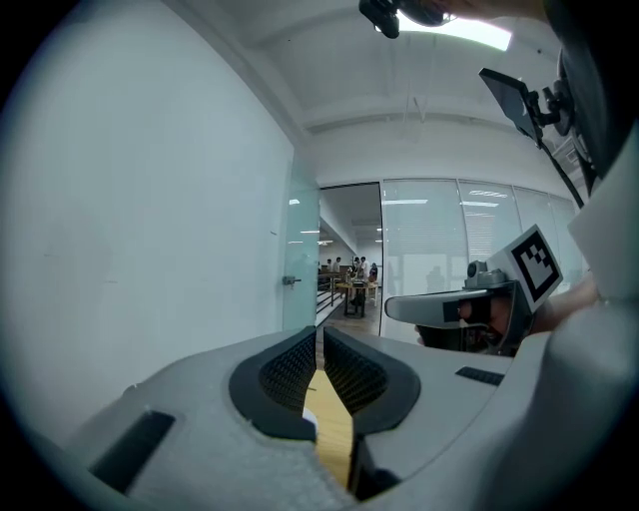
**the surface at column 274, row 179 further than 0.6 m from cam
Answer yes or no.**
yes

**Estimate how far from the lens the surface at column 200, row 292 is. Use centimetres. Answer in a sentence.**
The distance between the lens and the surface at column 200, row 292 is 64.3 cm.

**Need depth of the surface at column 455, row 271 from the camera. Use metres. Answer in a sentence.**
Along the camera's viewing axis, the surface at column 455, row 271 is 1.471 m out.

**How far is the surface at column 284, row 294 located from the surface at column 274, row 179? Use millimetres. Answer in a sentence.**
The real-world distance between the surface at column 284, row 294 and the surface at column 274, row 179 is approximately 1021 mm.

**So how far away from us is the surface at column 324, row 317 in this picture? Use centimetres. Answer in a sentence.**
The range from the camera to the surface at column 324, row 317 is 299.2 cm.

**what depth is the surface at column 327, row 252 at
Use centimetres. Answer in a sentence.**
The distance between the lens and the surface at column 327, row 252 is 369.0 cm.

